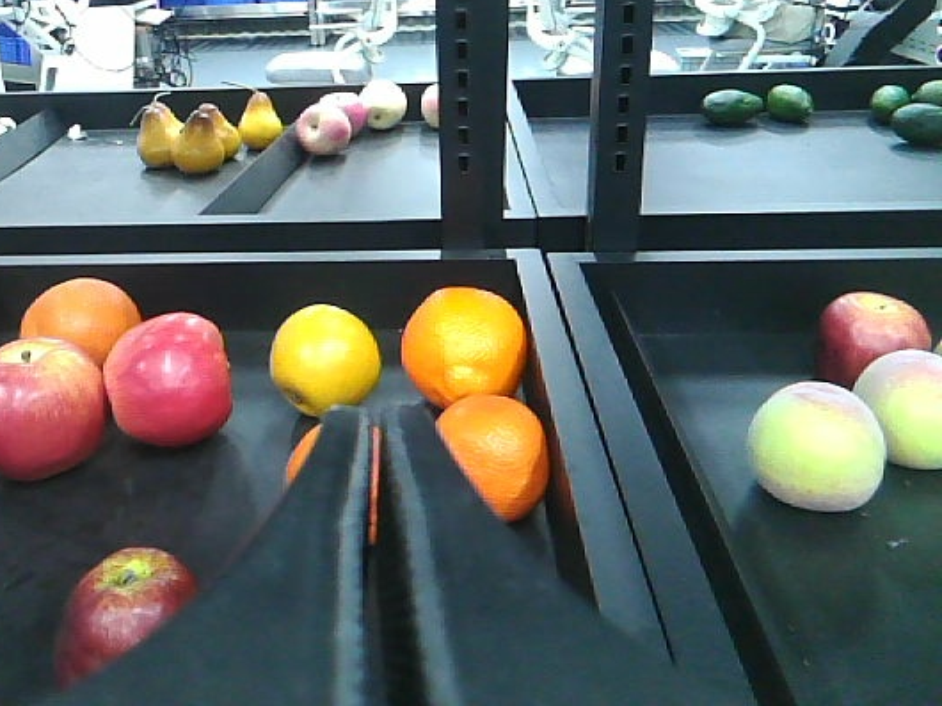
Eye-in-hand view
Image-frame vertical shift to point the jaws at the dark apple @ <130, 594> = down
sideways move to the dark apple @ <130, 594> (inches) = left: 4.2
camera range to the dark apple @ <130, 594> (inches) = 15.5
